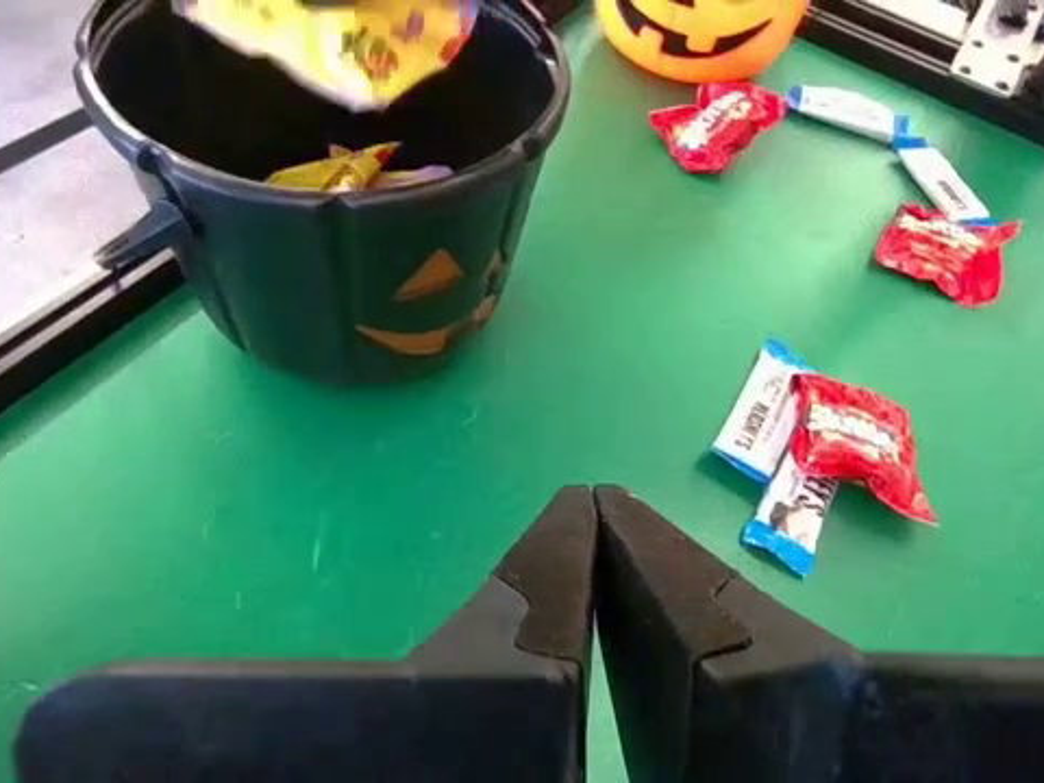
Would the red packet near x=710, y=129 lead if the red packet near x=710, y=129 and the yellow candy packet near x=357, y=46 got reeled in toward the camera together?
no

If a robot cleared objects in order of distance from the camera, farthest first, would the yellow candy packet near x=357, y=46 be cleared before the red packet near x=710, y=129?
no

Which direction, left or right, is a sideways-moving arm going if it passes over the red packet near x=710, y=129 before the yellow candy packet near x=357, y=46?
left

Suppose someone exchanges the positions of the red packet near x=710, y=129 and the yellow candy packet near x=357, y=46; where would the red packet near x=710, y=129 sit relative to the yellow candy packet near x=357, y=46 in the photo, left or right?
left

